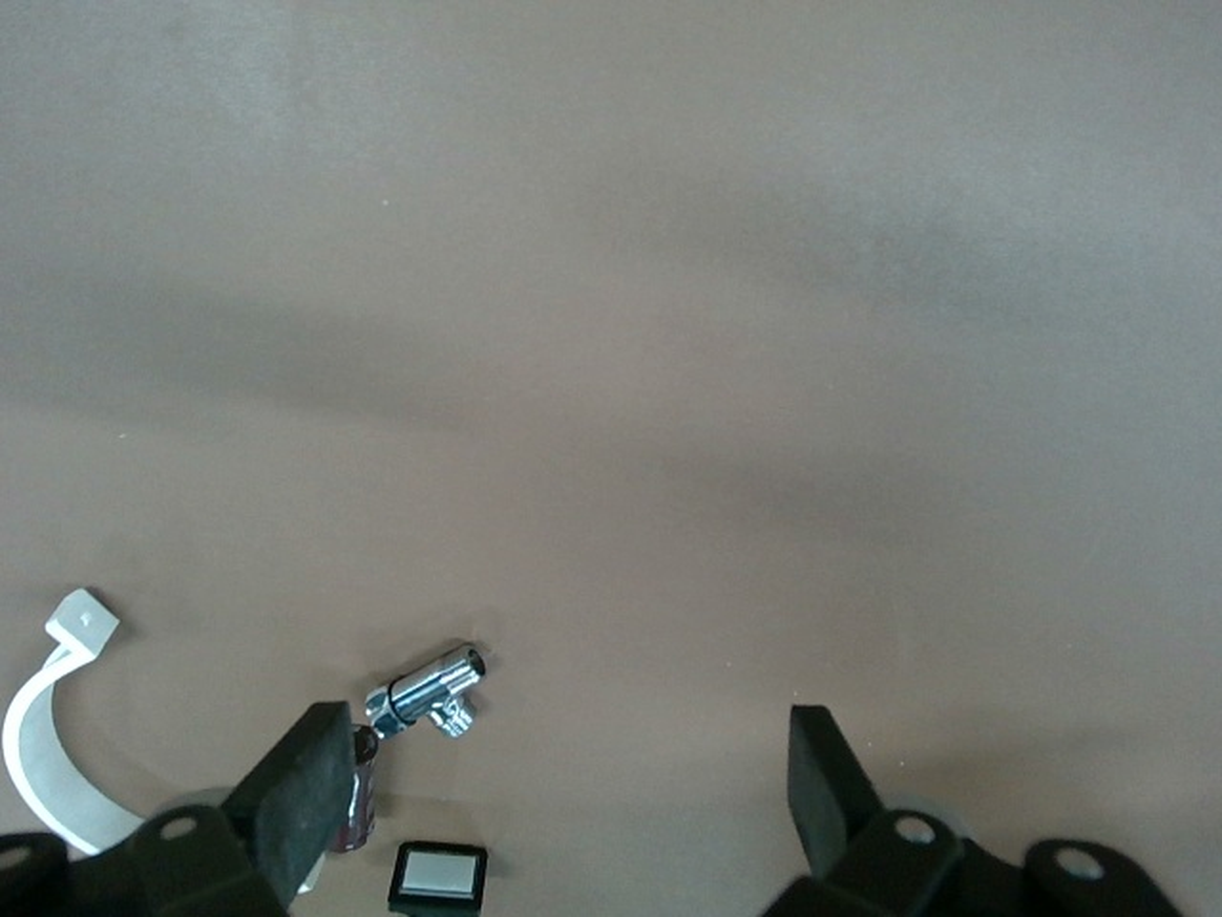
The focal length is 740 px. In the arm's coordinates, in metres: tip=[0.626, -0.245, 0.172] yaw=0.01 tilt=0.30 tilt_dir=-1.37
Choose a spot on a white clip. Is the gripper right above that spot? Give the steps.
White clip: at (44, 738)
Where the gripper would land: (569, 459)
Gap right in the picture ≈ -0.268 m
Gap up in the picture ≈ -0.140 m
Picture right, in the arm's axes = (cos(yaw), sin(yaw)) = (cos(0.01), sin(0.01)) = (1.000, 0.010)
Picture up, in the arm's axes = (-sin(yaw), cos(yaw)) = (-0.010, 1.000)
Move = gap right × picture right + gap up × picture up = -0.268 × (1.000, 0.010) + (-0.140) × (-0.010, 1.000) = (-0.267, -0.143) m
New position = tip + move = (0.626, -0.245) + (-0.267, -0.143) = (0.359, -0.388) m
Length of the move = √((-0.267)² + (-0.143)²) = 0.303 m
Lined up (within 0.02 m)? 0.303 ≥ 0.02, so no
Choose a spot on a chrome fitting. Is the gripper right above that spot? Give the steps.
Chrome fitting: at (428, 692)
Where the gripper would land: (569, 459)
Gap right in the picture ≈ -0.071 m
Gap up in the picture ≈ -0.112 m
Picture right, in the arm's axes = (cos(yaw), sin(yaw)) = (cos(0.01), sin(0.01)) = (1.000, 0.010)
Picture up, in the arm's axes = (-sin(yaw), cos(yaw)) = (-0.010, 1.000)
Move = gap right × picture right + gap up × picture up = -0.071 × (1.000, 0.010) + (-0.112) × (-0.010, 1.000) = (-0.070, -0.113) m
New position = tip + move = (0.626, -0.245) + (-0.070, -0.113) = (0.556, -0.358) m
Length of the move = √((-0.070)² + (-0.113)²) = 0.133 m
Lined up (within 0.02 m)? 0.133 ≥ 0.02, so no
